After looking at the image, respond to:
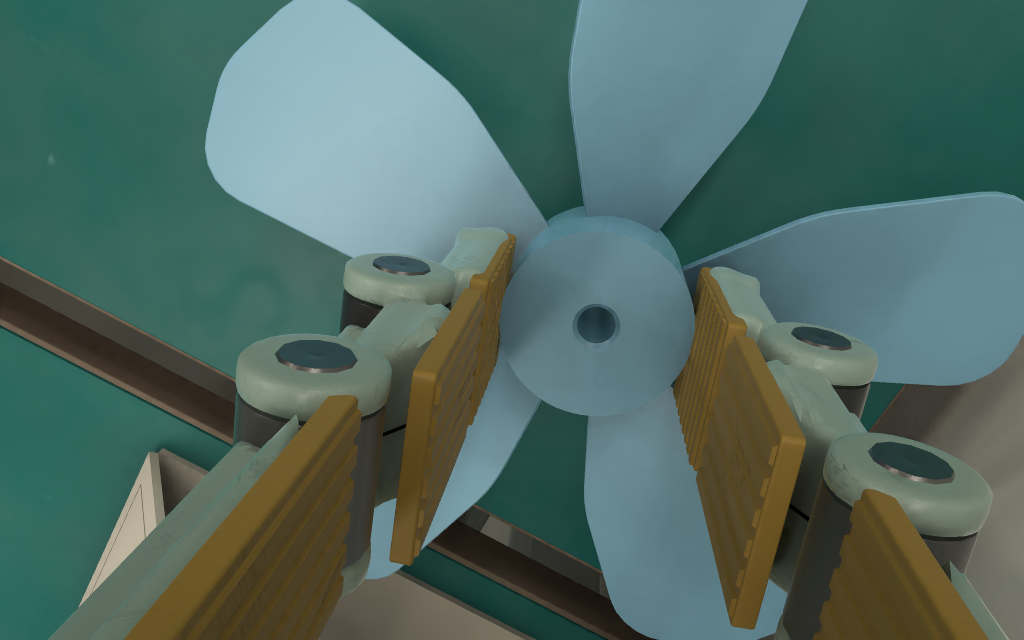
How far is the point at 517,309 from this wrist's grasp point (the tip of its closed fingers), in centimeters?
2.2

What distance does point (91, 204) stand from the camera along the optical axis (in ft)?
0.99

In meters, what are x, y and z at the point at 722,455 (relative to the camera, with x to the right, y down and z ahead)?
(0.036, 0.023, 0.161)

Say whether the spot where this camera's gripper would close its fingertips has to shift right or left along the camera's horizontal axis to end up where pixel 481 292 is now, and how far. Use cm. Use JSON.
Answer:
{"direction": "left", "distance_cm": 2.3}

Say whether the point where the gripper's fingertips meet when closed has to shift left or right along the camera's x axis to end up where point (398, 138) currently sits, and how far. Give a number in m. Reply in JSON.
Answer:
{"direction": "left", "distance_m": 0.045}

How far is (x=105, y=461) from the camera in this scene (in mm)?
331

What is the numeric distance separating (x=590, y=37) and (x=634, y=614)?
156mm

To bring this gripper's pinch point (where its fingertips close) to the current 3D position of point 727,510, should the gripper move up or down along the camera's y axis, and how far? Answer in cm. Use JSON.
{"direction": "down", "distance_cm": 2.5}

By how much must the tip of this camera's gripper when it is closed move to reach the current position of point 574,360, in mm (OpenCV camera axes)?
(-3, 3, 15)

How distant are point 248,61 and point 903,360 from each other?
174 mm

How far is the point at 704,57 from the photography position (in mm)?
210

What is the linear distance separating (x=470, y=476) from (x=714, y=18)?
0.12 metres

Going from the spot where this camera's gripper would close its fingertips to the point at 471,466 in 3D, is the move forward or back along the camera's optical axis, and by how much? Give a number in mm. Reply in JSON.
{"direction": "forward", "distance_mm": 41}

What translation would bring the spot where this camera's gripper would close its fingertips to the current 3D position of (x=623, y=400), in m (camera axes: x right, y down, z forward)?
(0.008, 0.012, 0.017)

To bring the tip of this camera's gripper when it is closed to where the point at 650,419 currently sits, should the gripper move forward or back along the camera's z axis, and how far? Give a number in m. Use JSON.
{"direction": "forward", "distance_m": 0.036}

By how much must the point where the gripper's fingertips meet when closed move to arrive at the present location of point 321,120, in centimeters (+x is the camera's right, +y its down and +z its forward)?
(-6.3, -5.3, 2.2)

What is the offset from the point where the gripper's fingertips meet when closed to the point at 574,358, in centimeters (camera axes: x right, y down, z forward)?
(-0.3, 0.3, 1.5)

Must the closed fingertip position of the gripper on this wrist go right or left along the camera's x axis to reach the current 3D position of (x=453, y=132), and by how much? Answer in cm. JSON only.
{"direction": "left", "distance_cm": 3.2}

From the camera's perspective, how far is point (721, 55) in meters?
0.21

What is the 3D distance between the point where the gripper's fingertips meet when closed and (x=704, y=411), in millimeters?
28
